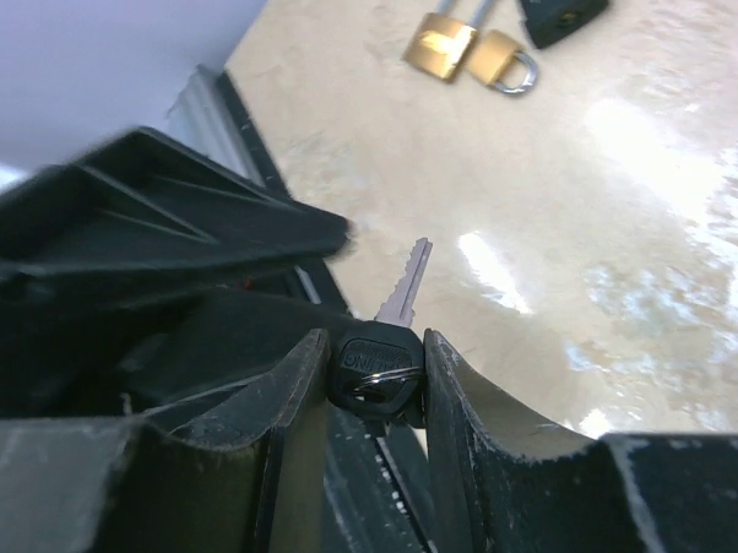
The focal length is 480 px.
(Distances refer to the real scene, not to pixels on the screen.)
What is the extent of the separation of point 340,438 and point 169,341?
0.954 feet

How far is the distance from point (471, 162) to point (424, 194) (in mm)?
48

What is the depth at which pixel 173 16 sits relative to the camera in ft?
1.959

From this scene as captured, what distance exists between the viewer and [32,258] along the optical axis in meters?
0.132

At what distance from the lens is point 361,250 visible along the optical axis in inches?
17.63

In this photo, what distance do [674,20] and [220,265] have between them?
341 mm

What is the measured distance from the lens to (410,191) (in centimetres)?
42.1

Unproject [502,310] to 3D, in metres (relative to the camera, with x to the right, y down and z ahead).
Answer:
(0.099, 0.025, 0.355)

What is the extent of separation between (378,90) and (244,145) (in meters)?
0.208

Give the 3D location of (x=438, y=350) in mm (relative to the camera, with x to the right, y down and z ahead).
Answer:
(17, 19, 121)

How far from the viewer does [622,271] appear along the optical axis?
1.009 feet

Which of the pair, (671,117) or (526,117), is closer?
(671,117)

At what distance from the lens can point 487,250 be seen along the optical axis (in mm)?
369

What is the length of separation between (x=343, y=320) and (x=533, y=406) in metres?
0.217

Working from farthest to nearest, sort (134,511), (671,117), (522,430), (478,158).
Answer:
(478,158) > (671,117) > (522,430) > (134,511)

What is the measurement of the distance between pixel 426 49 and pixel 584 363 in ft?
0.941

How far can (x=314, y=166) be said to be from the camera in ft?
1.648

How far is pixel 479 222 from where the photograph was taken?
376 millimetres

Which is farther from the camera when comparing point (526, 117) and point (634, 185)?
point (526, 117)

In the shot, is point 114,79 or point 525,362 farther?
point 114,79

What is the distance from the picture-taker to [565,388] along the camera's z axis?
319 millimetres

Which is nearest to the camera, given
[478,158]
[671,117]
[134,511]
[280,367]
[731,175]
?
[134,511]

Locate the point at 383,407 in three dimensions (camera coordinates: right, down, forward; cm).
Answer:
(0.4, 3.5, 12.8)
